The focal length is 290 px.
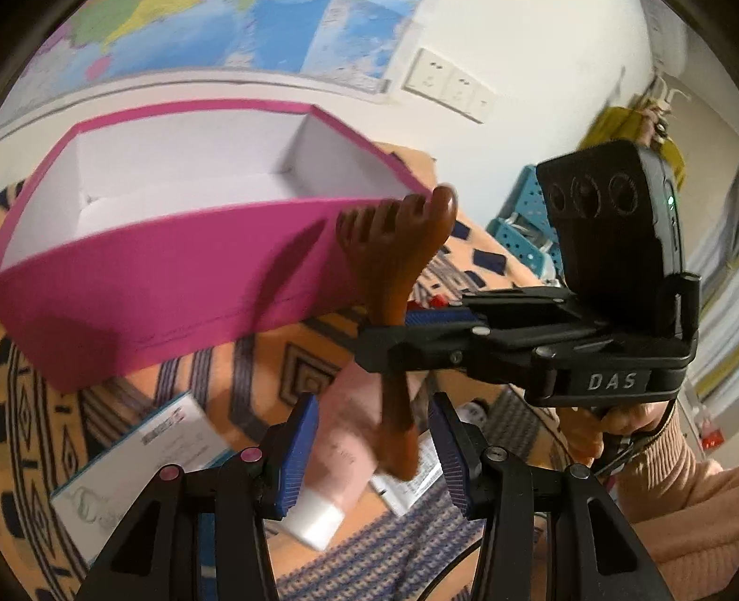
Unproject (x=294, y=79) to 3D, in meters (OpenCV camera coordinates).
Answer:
(-0.098, -0.295, 0.294)

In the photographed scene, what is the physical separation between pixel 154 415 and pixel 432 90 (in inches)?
22.20

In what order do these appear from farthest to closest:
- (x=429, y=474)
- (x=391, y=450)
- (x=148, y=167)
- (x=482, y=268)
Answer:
(x=482, y=268), (x=148, y=167), (x=429, y=474), (x=391, y=450)

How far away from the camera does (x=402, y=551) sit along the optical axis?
0.12 m

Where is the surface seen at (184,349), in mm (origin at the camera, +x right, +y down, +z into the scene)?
(-116, 28, 153)

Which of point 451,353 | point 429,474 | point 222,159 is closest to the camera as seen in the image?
point 451,353

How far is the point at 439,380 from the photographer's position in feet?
0.71

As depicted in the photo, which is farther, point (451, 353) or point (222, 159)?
point (222, 159)

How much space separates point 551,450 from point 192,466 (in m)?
0.27

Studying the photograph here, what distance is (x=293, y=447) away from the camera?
0.252ft

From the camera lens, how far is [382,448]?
0.13m

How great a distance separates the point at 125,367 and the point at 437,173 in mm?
629

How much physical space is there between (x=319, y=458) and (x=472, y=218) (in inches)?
32.51

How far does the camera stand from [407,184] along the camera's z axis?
0.22 metres

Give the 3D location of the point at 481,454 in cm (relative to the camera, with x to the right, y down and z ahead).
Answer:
(3.3, 4.4, 7.1)

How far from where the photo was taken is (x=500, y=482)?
59mm

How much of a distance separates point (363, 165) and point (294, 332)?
16.4cm

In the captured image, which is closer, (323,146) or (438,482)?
(438,482)

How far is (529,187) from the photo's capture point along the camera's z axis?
0.76 metres

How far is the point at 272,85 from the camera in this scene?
285 millimetres

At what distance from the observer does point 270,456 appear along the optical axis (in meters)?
0.07

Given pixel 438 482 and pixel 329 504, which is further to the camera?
pixel 438 482

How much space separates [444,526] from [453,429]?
111 mm
